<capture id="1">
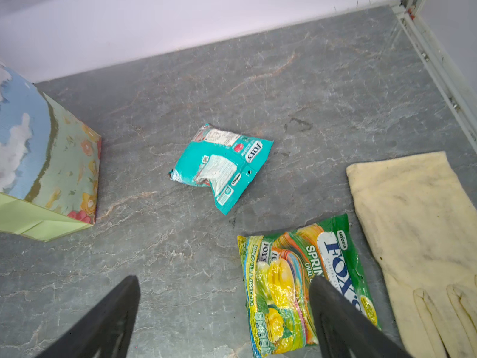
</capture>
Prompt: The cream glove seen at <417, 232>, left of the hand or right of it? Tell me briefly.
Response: Right!

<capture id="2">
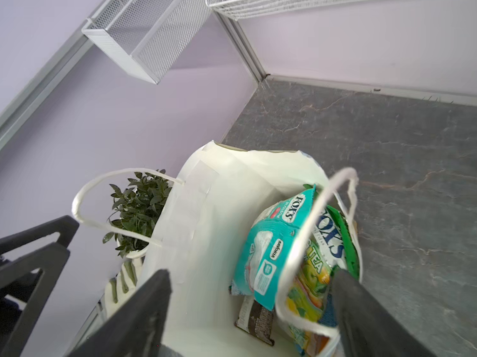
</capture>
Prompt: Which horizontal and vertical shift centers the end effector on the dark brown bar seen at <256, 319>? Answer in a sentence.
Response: Move 1.0 centimetres right and 21.7 centimetres down to align with the dark brown bar seen at <256, 319>.

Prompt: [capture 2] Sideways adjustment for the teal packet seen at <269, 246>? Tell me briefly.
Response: About 2.3 centimetres right.

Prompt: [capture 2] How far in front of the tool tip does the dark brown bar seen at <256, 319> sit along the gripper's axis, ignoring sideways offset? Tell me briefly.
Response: 10.2 centimetres ahead.

